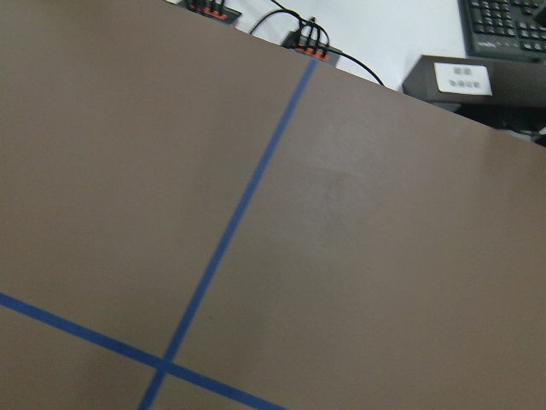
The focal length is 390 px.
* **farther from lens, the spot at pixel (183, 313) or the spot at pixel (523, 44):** spot at pixel (523, 44)
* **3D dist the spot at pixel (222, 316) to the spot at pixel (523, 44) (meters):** 0.673
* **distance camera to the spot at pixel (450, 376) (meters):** 0.397
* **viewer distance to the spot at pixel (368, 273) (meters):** 0.423
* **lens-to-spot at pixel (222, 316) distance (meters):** 0.393
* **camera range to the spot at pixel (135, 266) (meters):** 0.400
